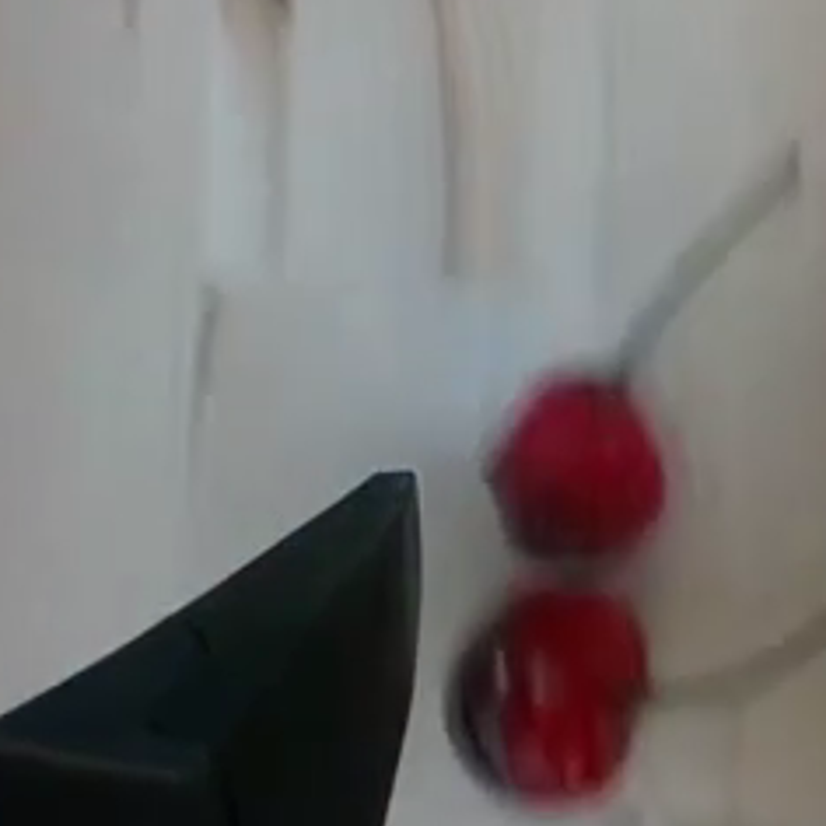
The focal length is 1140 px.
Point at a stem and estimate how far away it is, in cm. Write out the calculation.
Location: (768, 190)
Edges: (609, 364), (796, 155)
Apparent size = sqrt((796 - 609)**2 + (364 - 155)**2) = 280 px
Real size ~ 3.3 cm
Depth = focal length * real size / apparent size = 1140 * 3.3 / 280 = 13.4 cm
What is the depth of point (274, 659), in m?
0.068
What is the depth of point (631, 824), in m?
0.134
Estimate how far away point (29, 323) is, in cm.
15.4
